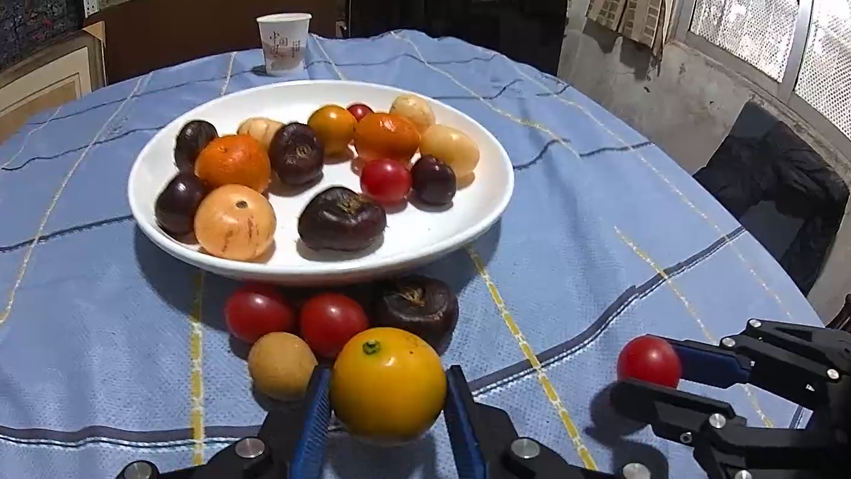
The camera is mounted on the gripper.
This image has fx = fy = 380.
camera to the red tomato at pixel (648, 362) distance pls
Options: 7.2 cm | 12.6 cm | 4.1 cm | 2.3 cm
12.6 cm
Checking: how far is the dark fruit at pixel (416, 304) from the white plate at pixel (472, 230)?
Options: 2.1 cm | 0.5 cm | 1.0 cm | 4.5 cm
4.5 cm
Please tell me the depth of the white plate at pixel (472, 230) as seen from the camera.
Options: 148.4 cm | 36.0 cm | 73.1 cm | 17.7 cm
17.7 cm
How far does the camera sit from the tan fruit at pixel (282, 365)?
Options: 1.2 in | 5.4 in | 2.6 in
5.4 in
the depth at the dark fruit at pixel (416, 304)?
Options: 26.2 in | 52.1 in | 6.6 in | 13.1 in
6.6 in
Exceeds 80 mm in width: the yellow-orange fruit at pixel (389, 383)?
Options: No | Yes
No
